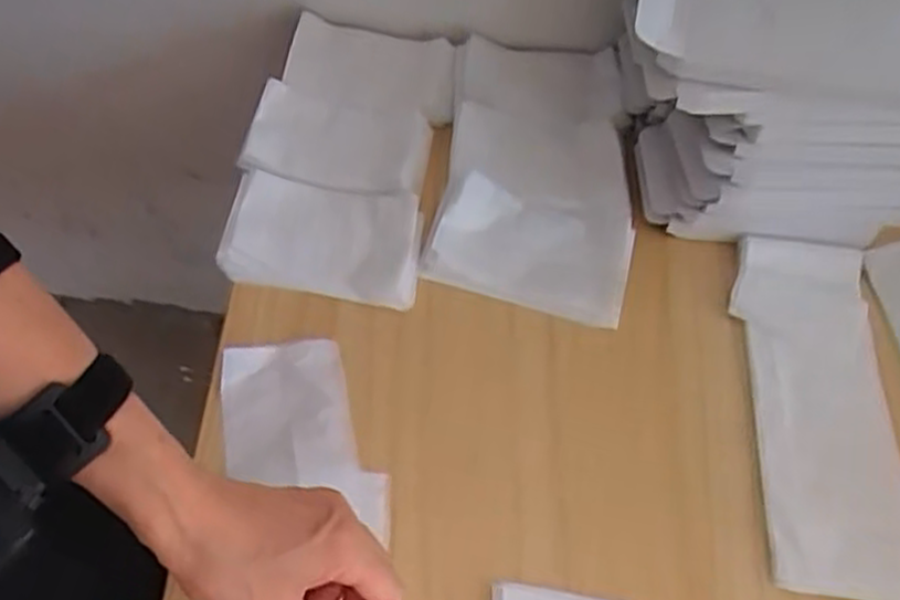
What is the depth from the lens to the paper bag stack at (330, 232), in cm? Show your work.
Edges: (224, 227), (417, 256)
Physical span across the line of sight ≈ 13.3 cm
Span in pixels = √((417 − 224)² + (256 − 227)²) = 195 px
Focal length ≈ 870 px
Distance from the camera = focal length × physical span / span in pixels = 870 × 13.3 / 195 = 59.3 cm
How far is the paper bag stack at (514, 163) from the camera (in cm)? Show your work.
Edges: (531, 50), (531, 309)
Physical span across the line of sight ≈ 18.6 cm
Span in pixels = 309 − 50 = 259 px
Distance from the camera = focal length × physical span / span in pixels = 870 × 18.6 / 259 = 62.5 cm
